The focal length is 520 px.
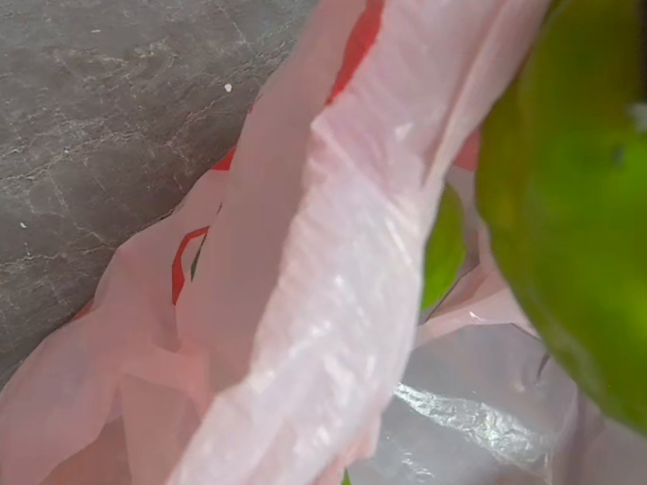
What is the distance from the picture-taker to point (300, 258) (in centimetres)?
6.8

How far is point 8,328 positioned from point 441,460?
21.3cm

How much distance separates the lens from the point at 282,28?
0.421 metres

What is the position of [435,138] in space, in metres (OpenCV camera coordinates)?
(0.013, -0.012, 0.073)

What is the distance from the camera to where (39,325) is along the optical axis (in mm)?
223

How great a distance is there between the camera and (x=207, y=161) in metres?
0.317

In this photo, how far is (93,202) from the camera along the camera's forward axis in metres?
0.270

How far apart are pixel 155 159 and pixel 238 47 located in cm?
12.8

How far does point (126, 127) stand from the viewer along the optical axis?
307mm

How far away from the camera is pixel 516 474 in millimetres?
281

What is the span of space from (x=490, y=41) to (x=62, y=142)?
0.895 feet

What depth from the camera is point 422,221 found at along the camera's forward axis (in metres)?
0.075

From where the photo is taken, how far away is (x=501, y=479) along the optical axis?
10.87 inches

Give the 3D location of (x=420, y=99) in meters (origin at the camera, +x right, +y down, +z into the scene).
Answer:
(0.011, -0.017, 0.072)

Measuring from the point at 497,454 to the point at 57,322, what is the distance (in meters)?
0.225

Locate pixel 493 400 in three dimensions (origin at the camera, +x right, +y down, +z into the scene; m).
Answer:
(0.085, 0.078, 0.300)
